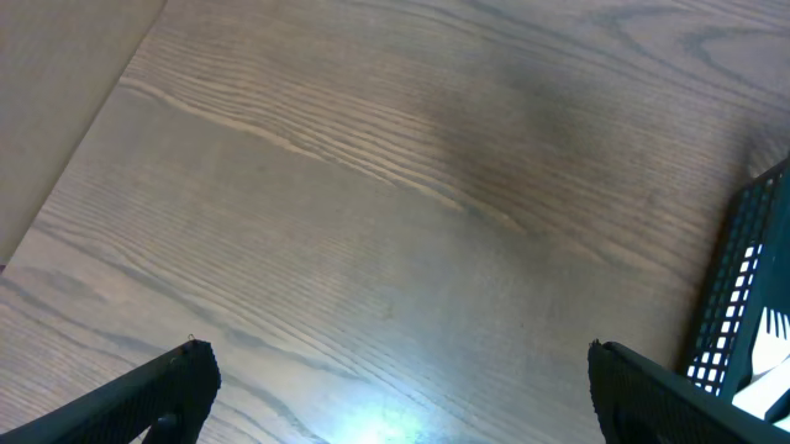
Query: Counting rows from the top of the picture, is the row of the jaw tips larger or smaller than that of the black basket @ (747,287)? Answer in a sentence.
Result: The row number is larger for the jaw tips.
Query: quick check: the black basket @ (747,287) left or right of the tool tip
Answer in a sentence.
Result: In this image, the black basket @ (747,287) sits on the gripper's right.
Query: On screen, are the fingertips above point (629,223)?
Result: No.
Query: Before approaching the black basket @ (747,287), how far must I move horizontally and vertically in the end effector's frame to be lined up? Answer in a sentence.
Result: To center the black basket @ (747,287) on the tool axis, the gripper moves 25.0 centimetres to the right and 9.4 centimetres down.
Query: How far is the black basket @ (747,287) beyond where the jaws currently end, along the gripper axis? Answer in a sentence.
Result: Counting only the direction the gripper points, the black basket @ (747,287) is ahead of the jaw tips by 16.4 centimetres.
